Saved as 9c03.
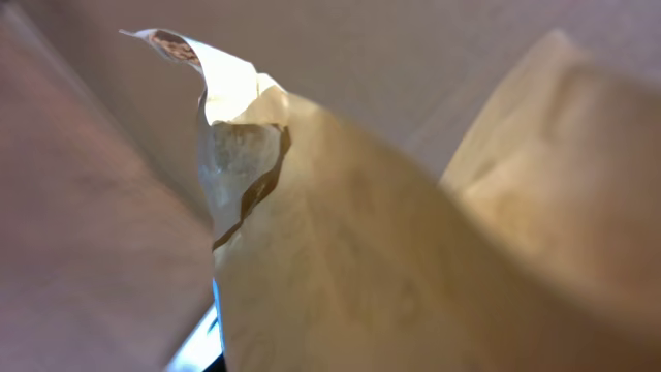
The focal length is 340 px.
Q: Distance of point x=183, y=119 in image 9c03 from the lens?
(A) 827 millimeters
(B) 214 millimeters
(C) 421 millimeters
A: C
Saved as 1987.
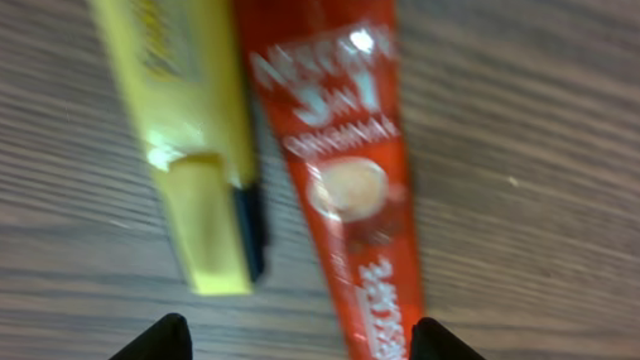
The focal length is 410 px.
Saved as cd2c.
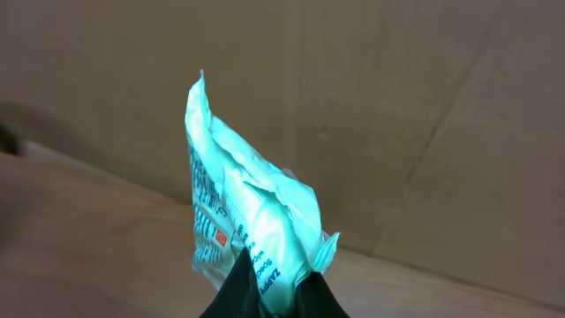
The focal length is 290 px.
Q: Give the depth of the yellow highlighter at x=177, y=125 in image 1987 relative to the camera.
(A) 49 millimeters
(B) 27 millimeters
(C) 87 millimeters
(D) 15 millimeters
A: C
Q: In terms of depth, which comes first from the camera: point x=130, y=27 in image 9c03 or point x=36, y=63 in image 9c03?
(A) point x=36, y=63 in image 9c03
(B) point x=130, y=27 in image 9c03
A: B
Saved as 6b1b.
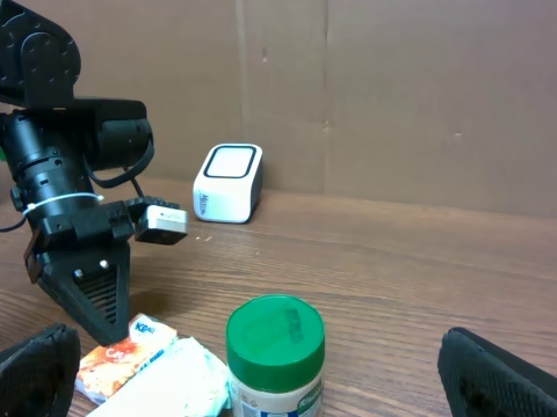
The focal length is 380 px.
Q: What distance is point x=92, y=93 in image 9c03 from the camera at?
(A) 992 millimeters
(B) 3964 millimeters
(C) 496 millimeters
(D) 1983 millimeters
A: C
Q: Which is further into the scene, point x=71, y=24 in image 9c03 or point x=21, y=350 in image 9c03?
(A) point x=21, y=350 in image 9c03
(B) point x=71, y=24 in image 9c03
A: B
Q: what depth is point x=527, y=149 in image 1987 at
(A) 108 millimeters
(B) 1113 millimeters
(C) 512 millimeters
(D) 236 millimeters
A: A
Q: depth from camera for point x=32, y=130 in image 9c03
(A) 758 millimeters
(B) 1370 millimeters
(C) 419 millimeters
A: C
